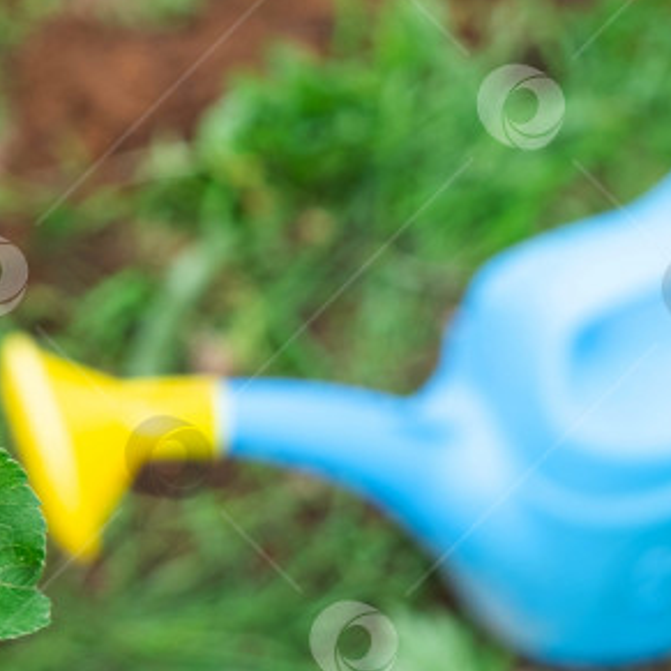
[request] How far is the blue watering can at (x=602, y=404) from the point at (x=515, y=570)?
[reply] 7.5 cm.
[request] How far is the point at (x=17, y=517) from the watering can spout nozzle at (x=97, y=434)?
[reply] 44.7 cm.
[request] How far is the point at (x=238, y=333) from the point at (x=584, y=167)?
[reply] 17.9 cm.
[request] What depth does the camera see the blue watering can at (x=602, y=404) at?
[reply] 87.0 cm.
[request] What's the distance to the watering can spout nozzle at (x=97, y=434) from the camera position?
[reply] 87.9 cm.
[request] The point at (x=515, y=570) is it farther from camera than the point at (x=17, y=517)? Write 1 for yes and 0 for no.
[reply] 1
